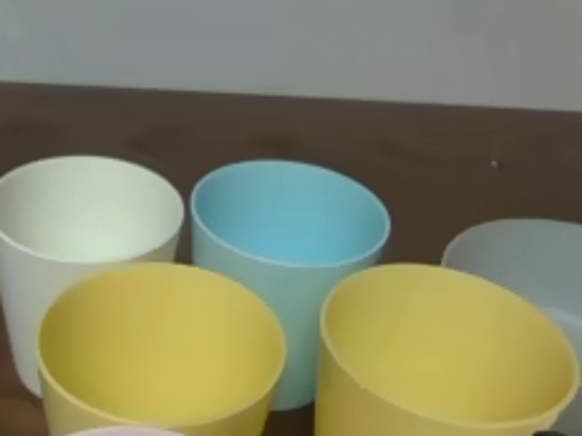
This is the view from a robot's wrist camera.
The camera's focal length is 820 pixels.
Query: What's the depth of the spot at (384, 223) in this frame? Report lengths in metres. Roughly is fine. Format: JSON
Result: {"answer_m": 0.32}
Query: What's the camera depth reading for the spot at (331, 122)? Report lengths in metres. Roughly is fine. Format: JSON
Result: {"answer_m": 0.59}
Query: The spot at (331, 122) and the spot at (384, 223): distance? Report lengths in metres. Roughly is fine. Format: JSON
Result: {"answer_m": 0.28}
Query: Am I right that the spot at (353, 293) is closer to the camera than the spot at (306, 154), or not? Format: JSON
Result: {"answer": true}
